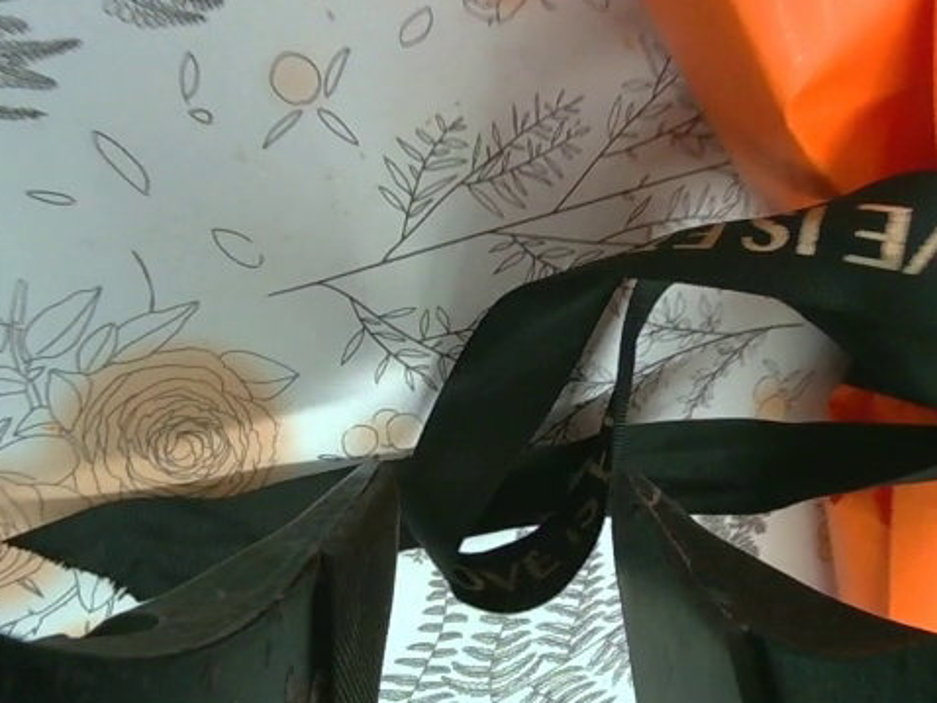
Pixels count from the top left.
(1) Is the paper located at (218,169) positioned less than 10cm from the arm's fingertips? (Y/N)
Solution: Y.
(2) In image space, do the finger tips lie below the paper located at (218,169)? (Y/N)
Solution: Y.
